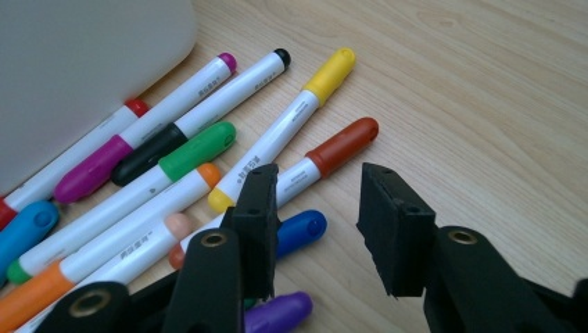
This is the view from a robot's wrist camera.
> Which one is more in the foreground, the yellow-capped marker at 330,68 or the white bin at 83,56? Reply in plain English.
Pretty sure it's the white bin.
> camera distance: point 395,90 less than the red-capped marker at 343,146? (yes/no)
No
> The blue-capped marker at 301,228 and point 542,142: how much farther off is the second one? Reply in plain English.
About 3.2 centimetres further away.
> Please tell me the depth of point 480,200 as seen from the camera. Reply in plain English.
Its depth is about 16.8 centimetres.
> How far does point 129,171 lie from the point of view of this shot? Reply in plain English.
Somewhere near 16.7 centimetres.
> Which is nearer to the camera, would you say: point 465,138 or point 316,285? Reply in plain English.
That would be point 316,285.
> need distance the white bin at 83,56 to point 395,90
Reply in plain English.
They're about 18.2 centimetres apart.
